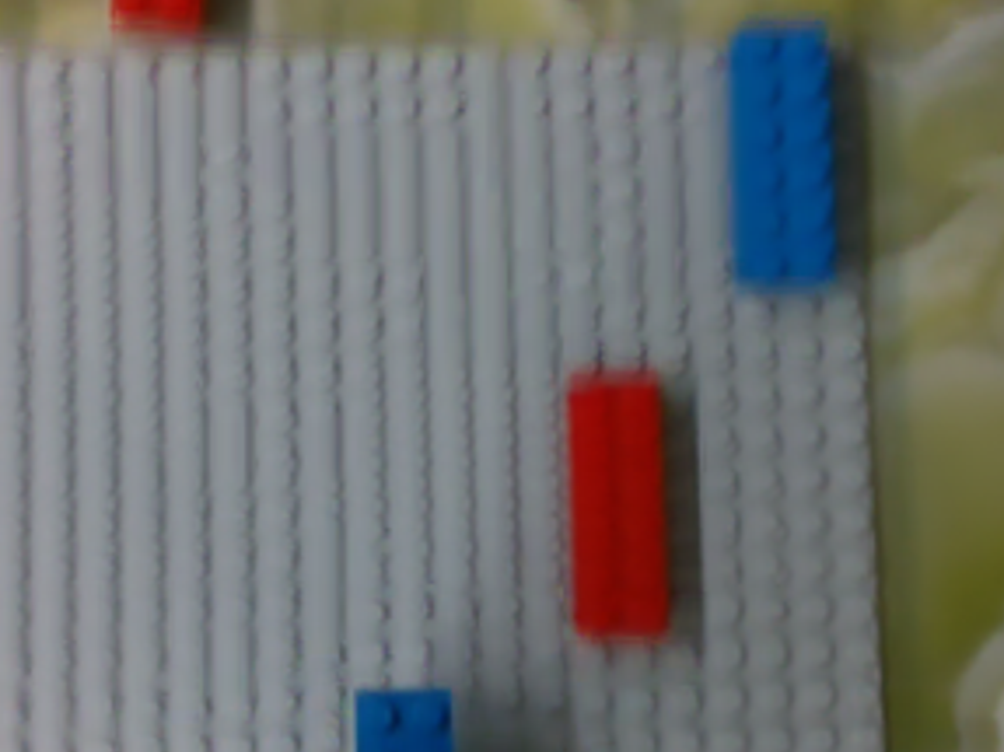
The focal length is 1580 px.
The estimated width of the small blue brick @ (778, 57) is 1.7 cm.
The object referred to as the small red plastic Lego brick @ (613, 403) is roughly 4.6 cm long.
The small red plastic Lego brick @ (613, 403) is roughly 1.6 cm across.
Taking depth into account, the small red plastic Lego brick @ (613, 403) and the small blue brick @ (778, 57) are 6.8 cm apart.
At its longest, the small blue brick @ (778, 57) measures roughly 4.7 cm.
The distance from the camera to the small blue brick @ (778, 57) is 28.1 cm.
